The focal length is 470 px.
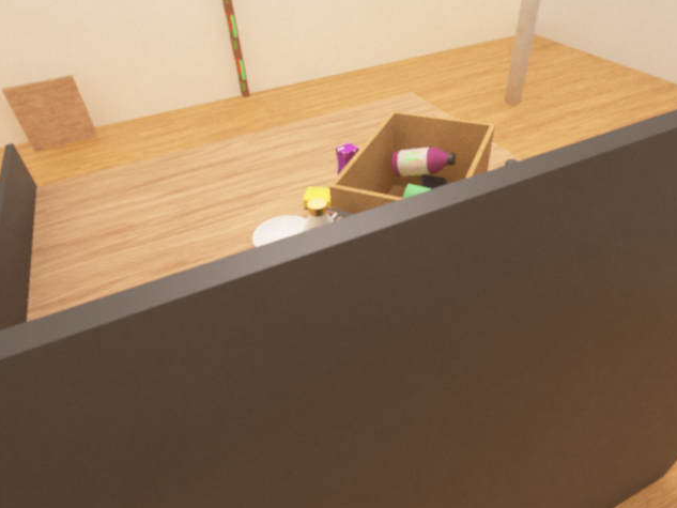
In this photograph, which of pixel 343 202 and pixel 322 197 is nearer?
pixel 343 202

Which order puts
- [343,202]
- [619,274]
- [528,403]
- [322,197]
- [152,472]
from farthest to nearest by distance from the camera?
[322,197] → [343,202] → [528,403] → [619,274] → [152,472]

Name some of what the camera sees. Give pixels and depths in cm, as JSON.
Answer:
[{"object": "bottle", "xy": [420, 162], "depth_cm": 116.3}]

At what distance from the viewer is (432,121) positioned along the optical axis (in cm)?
117.1

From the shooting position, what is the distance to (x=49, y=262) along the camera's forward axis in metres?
1.177

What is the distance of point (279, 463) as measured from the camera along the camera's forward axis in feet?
1.213

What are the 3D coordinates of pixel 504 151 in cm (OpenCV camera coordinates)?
(51.6, -31.9, 145.3)

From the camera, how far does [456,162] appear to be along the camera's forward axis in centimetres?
121.2

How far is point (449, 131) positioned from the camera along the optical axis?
116.7 centimetres

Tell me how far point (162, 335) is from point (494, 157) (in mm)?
1356

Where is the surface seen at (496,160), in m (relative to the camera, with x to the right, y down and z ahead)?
(0.478, -0.281, 1.412)

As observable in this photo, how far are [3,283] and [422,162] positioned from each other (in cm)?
96.9

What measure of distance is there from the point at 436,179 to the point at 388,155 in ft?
0.467

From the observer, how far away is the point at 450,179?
4.102 ft

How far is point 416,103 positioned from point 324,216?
117.6 centimetres

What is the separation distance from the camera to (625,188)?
0.352 m

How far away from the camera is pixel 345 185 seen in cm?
101.3

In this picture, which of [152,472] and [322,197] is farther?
[322,197]
